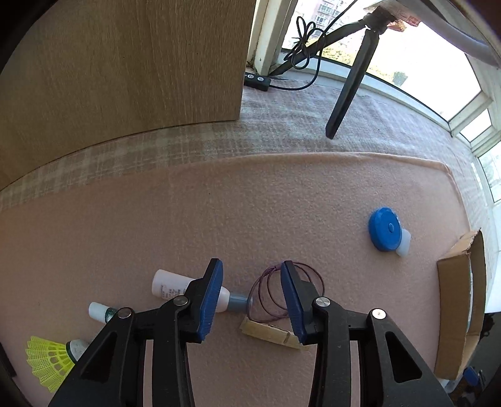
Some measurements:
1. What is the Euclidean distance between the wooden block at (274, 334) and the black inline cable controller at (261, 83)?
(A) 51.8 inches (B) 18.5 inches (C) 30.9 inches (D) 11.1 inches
(D) 11.1 inches
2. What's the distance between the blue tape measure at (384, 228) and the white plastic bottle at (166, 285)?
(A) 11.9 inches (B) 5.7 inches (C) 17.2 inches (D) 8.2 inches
(D) 8.2 inches
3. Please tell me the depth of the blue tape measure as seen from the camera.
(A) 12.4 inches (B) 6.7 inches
(B) 6.7 inches
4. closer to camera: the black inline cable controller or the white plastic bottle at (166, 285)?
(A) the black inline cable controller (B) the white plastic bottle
(B) the white plastic bottle
